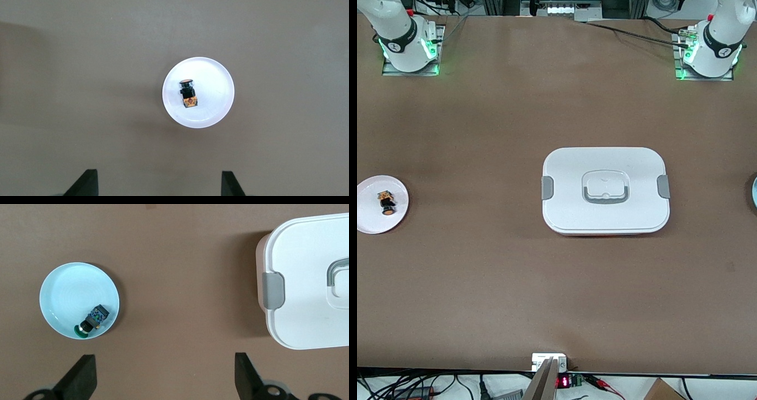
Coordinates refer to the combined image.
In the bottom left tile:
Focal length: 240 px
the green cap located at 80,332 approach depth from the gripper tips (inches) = 15
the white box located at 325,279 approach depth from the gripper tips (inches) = 9
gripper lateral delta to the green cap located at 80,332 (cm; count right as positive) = -23
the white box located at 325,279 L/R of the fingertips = right
